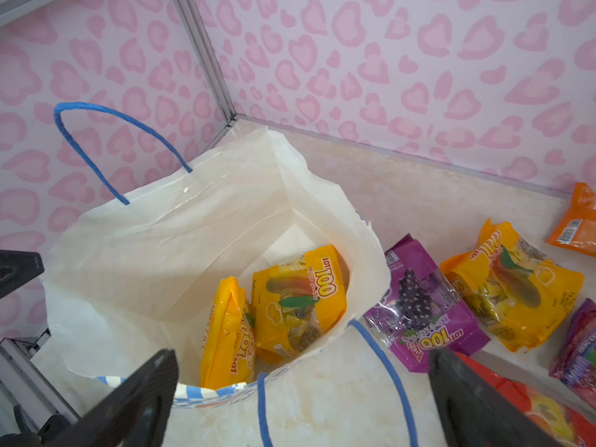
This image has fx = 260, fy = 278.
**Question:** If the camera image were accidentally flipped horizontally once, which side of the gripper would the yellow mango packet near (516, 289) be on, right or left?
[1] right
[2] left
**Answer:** [2] left

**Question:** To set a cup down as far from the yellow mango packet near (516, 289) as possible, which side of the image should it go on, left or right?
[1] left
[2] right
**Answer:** [1] left

